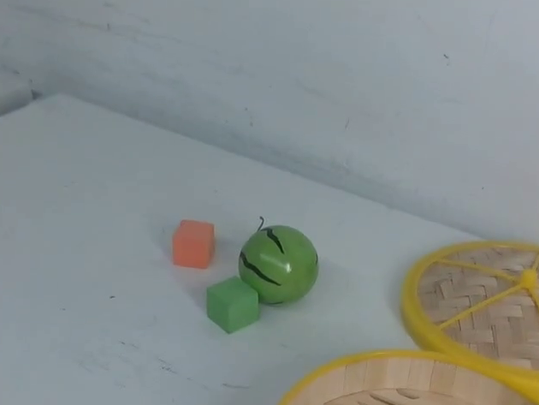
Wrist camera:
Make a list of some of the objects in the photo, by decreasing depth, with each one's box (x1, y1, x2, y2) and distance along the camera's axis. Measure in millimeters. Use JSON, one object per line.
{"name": "green toy watermelon", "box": [239, 225, 318, 304], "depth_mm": 717}
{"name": "green cube", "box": [206, 277, 260, 334], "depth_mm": 715}

